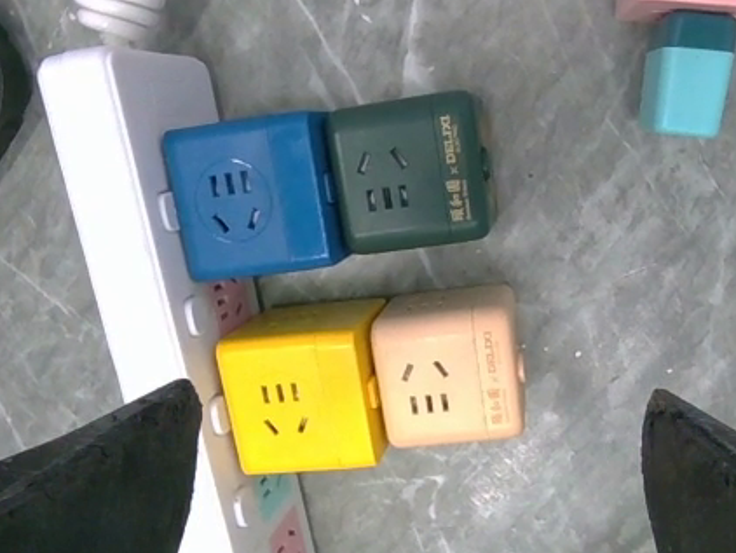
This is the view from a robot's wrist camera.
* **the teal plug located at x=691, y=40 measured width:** 3.2 centimetres
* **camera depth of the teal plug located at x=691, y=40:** 27.8 centimetres
